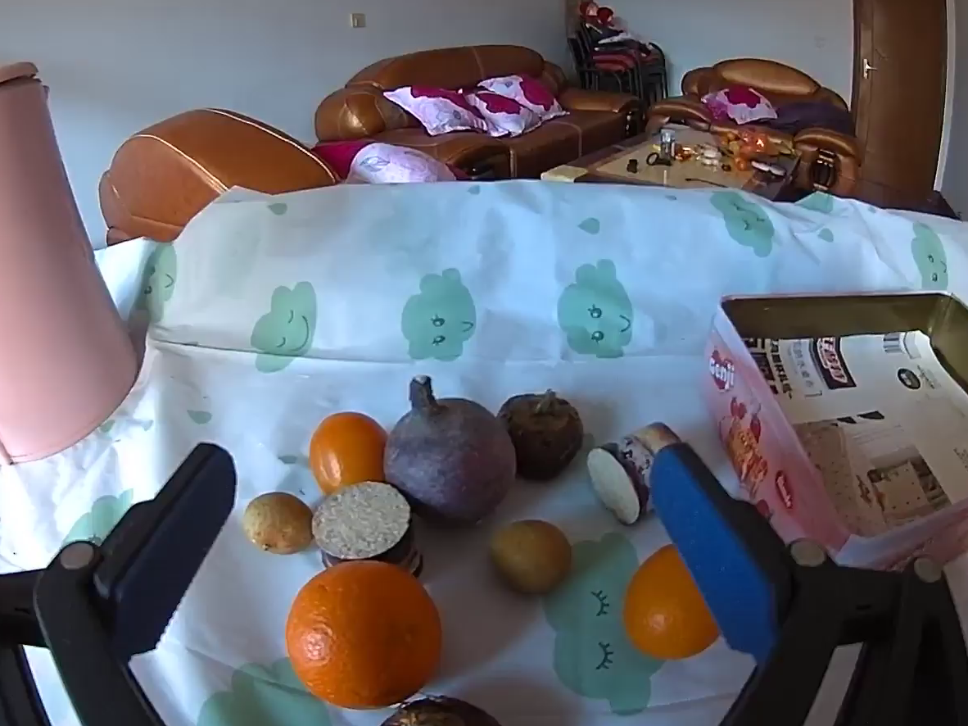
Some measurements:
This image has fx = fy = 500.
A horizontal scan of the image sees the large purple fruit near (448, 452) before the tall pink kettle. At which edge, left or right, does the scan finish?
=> left
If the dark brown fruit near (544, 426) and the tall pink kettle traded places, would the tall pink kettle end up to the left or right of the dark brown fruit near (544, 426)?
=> right
